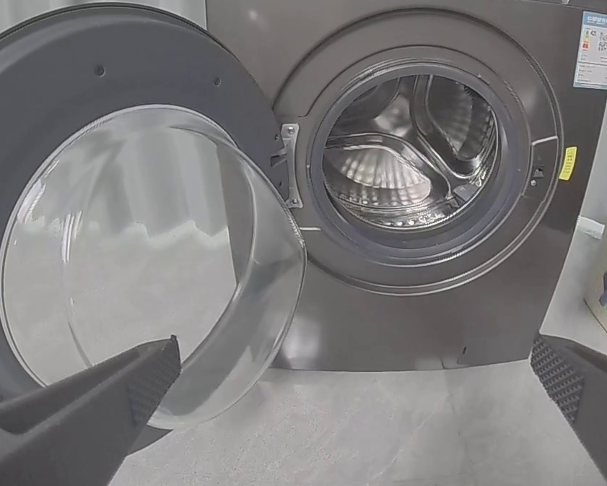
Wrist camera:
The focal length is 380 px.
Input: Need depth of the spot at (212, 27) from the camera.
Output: 0.432 m.
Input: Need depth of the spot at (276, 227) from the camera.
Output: 0.418 m.
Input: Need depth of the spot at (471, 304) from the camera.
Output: 0.652 m.
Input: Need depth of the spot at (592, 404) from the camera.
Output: 0.073 m.
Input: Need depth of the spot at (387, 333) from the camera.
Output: 0.706 m.
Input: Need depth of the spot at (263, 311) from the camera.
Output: 0.451 m.
